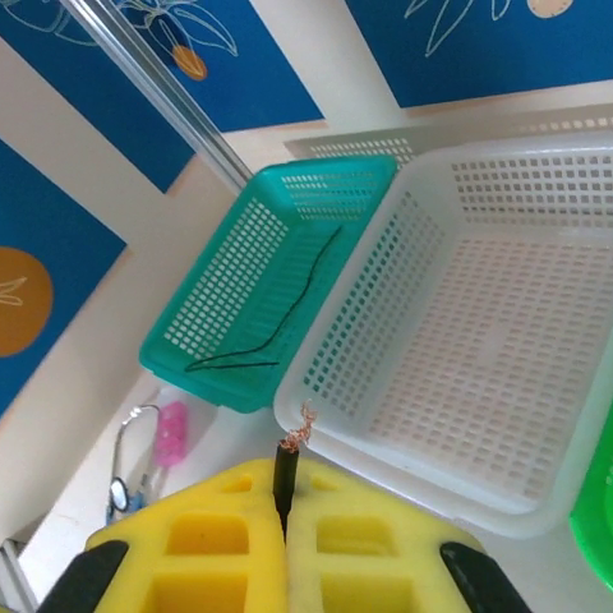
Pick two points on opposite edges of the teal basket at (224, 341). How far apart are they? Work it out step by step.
Real size ≈ 34.8 cm
Opposite edges: (195, 395), (323, 160)
Apparent size = √((323 − 195)² + (395 − 160)²) = 268 px
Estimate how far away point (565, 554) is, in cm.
37.3
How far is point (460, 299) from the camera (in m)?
0.546
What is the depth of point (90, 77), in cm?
75.2
